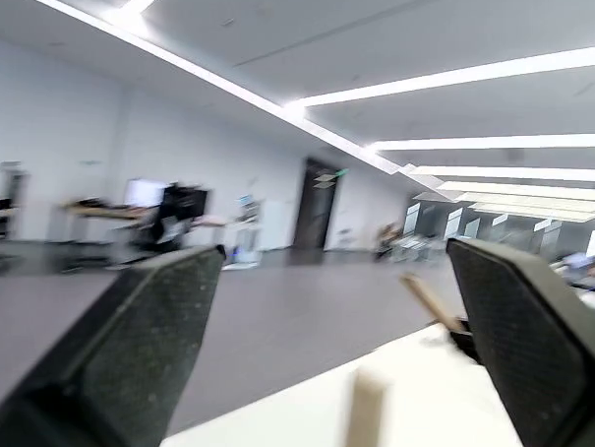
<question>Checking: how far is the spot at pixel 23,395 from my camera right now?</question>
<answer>4.3 cm.</answer>
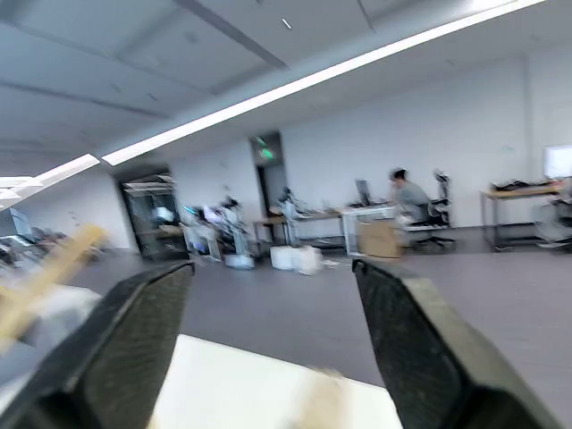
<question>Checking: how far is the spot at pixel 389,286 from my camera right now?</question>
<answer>7.4 cm.</answer>
